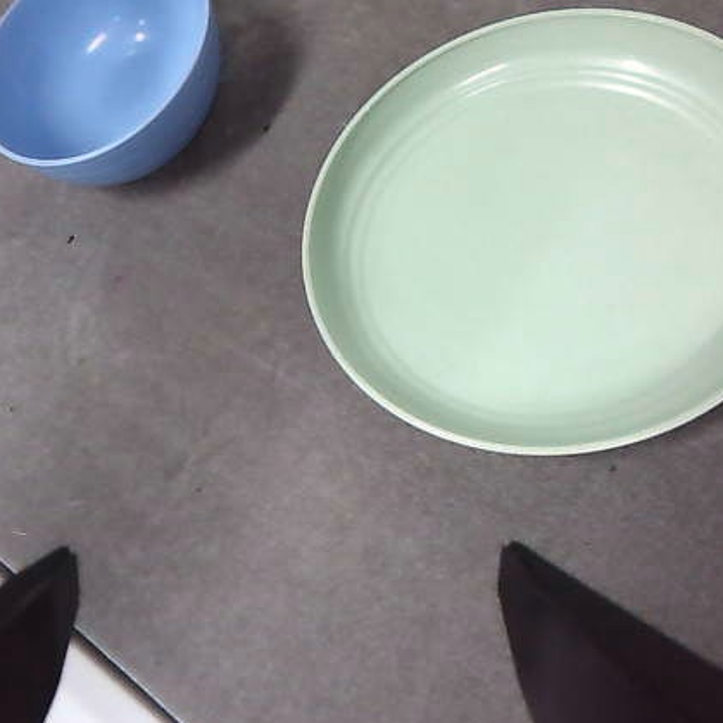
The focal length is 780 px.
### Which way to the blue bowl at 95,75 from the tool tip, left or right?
Left

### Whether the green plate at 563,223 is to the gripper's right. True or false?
True

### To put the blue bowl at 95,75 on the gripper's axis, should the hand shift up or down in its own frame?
Up

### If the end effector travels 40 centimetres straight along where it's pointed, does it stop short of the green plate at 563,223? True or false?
False

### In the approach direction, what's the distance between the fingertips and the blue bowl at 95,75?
38.7 centimetres

